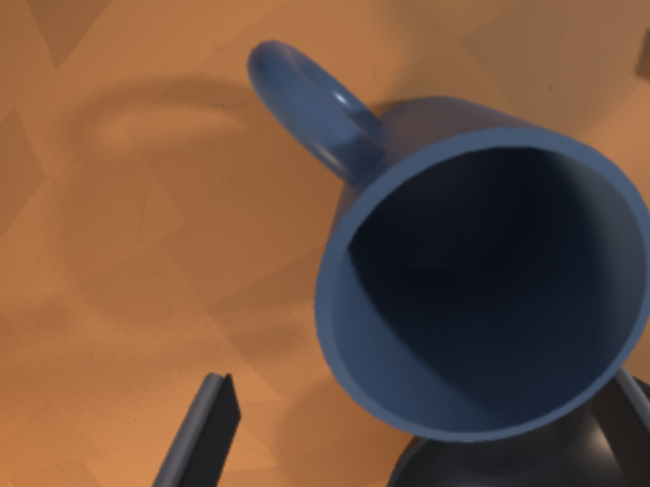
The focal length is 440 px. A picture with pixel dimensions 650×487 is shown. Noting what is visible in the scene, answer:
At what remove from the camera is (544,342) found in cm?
10.2

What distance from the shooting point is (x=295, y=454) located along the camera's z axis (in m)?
0.216

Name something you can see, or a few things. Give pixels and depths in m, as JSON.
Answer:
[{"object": "mug", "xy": [464, 257], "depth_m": 0.161}]

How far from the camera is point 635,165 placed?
143mm

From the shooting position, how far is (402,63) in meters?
0.141

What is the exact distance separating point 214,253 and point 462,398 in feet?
0.376

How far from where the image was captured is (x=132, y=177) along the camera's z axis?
0.552 feet

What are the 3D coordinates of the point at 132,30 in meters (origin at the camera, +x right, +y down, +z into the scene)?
(-0.076, -0.079, 0.146)

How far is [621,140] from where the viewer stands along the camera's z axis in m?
0.140

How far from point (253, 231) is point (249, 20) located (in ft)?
0.258

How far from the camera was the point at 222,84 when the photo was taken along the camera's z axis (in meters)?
0.151

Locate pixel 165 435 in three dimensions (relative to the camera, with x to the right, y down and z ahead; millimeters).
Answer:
(-91, 107, 224)

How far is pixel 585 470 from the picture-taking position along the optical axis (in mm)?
187
